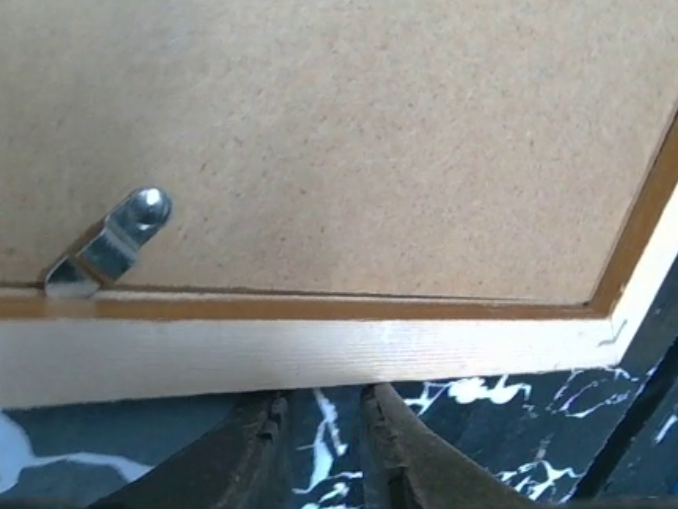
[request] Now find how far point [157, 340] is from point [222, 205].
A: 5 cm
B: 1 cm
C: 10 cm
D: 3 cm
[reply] D
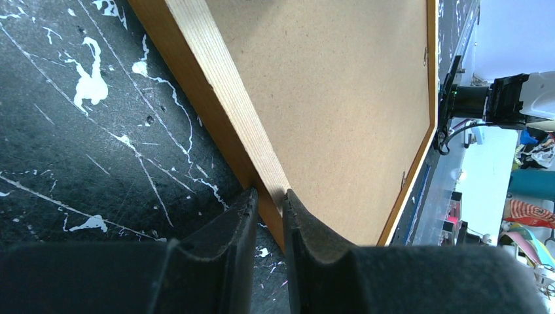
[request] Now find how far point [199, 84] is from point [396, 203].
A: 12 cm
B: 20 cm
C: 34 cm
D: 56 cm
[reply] C
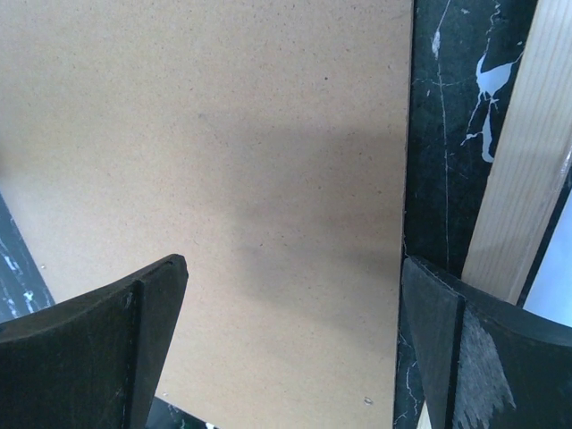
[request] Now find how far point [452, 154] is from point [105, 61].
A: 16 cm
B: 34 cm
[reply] A
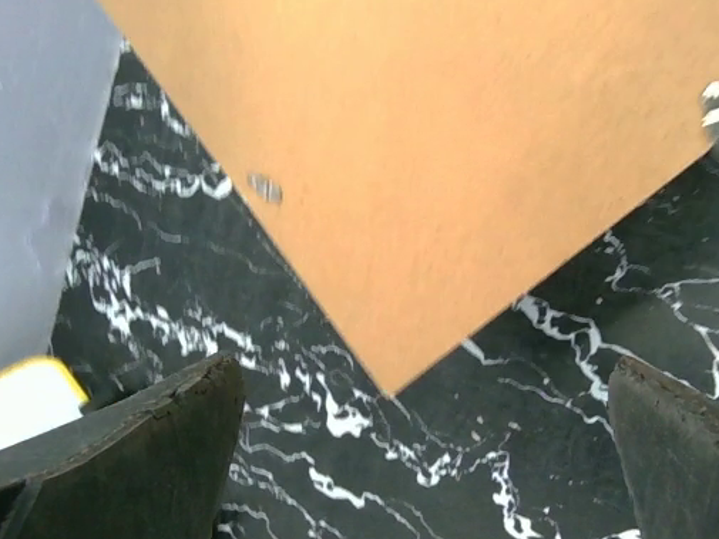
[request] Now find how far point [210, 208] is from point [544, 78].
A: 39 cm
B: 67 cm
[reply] A
